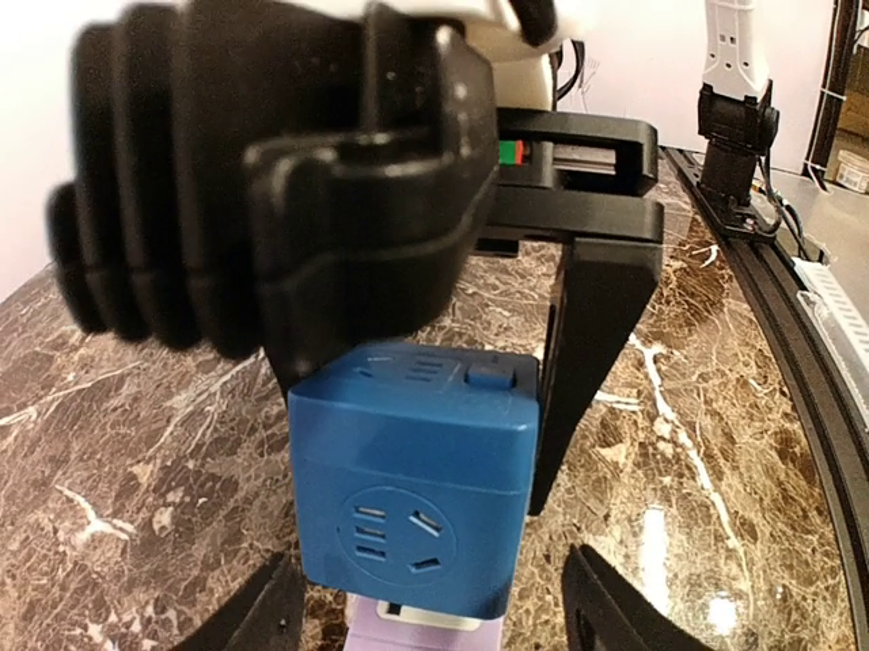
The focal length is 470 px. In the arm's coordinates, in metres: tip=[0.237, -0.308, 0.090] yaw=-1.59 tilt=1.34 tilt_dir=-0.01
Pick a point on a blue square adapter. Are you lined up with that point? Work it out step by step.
Blue square adapter: at (414, 437)
Spot straight below the gripper: (436, 601)
Error right in the picture ≈ -0.003 m
Error up in the picture ≈ 0.024 m
Picture right, in the arm's axes = (cos(yaw), sin(yaw)) = (cos(-1.59), sin(-1.59)) = (-0.019, -1.000)
Picture up, in the arm's axes = (-sin(yaw), cos(yaw)) = (1.000, -0.019)
Move = error right * picture right + error up * picture up = -0.003 * (-0.019, -1.000) + 0.024 * (1.000, -0.019) = (0.024, 0.003) m
Target = tip + move = (0.237, -0.308) + (0.024, 0.003) = (0.261, -0.305) m
Distance to move = sqrt(0.024^2 + 0.003^2) = 0.024 m
Lined up (within 0.02 m)? 0.024 >= 0.02, so no
